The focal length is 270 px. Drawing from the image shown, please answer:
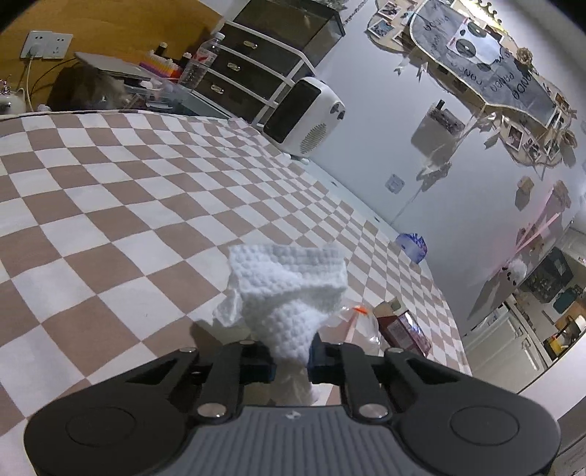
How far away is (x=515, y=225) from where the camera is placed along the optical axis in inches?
29.91

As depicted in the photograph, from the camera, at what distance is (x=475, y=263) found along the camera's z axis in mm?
864

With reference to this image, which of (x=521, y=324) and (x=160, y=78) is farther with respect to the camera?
(x=521, y=324)

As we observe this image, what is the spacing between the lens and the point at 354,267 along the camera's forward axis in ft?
1.342

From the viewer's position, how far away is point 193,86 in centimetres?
71.0

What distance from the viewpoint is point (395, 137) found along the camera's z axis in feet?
2.687

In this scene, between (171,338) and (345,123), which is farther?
(345,123)

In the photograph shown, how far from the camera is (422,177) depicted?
32.97 inches

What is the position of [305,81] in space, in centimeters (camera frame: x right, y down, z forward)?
(3.2, -46.7, 57.1)

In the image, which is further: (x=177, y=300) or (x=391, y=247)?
(x=391, y=247)

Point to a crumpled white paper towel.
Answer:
(293, 293)

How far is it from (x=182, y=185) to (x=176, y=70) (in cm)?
75.3

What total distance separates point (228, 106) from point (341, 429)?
88.3 centimetres

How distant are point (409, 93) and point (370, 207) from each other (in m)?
0.447

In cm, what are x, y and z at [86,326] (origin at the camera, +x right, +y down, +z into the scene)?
(-11.2, 3.2, 11.4)

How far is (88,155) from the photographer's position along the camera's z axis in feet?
0.683

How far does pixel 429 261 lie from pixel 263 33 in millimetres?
986

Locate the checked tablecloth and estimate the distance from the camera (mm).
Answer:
[109,219], 178 mm

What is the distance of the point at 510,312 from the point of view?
6.355ft
